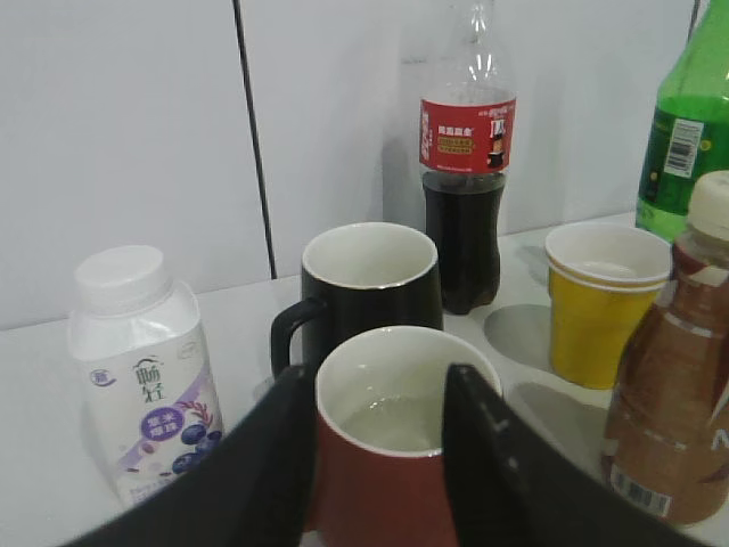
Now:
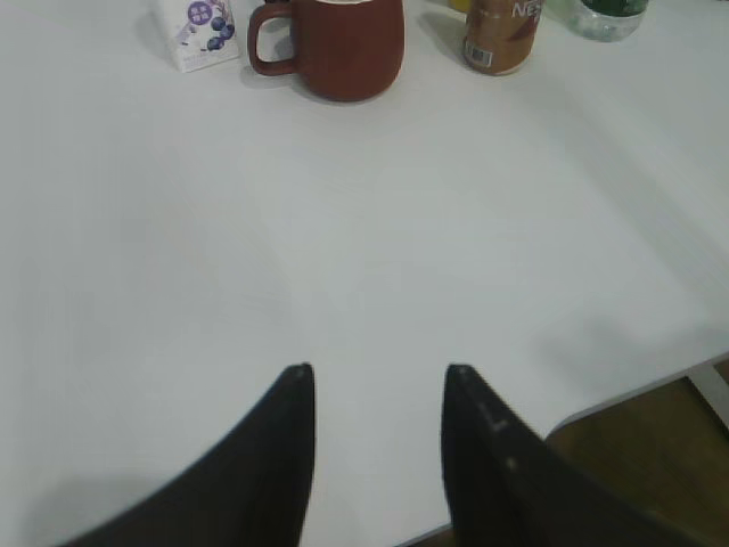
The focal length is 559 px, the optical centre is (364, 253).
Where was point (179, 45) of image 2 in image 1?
[124, 471]
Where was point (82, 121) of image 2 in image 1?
out of view
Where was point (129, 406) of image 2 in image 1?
out of view
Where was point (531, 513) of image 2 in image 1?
on the gripper
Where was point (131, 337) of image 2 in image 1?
out of view
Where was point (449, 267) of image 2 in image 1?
out of view
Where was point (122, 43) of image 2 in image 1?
[54, 441]
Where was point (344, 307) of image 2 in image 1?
out of view
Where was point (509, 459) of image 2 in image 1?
on the gripper
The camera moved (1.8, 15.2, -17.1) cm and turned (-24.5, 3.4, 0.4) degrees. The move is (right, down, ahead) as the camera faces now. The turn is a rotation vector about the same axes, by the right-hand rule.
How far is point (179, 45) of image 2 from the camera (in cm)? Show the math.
In image 1: (124, 471)
Lens distortion: small
Without the rotation = (124, 471) rotated by (24.5, -3.4, -0.4) degrees = (102, 226)
Disparity in y = 226 - 45 = 181 px
Pixels from centre = 226 - 253 = -27 px
Depth = (focal length * move down - pixels from centre * move ahead) / disparity = (559 * 15.2 - (-27) * (-17.1)) / 181 = (8496.8 - 461.7) / 181 = 8035.1 / 181 = 44.4 cm
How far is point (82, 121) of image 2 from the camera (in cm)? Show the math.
In image 1: out of view, so can't triangulate
Depth by eye ≈ 43.5 cm
